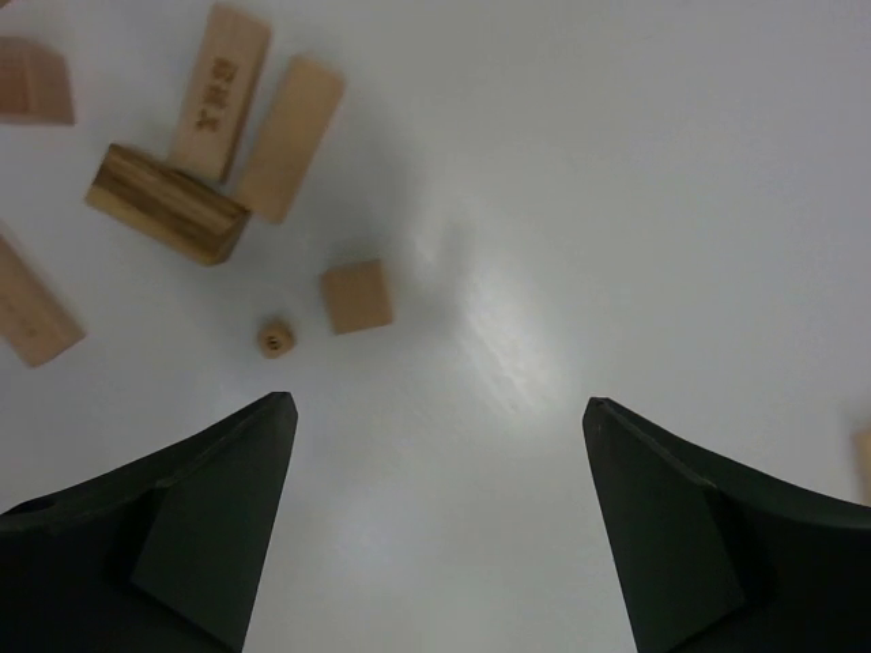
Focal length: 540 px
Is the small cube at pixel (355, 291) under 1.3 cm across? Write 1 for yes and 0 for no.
0

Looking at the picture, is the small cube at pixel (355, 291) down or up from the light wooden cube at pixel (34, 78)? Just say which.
Down.

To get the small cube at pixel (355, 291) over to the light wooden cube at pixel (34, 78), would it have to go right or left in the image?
Left.

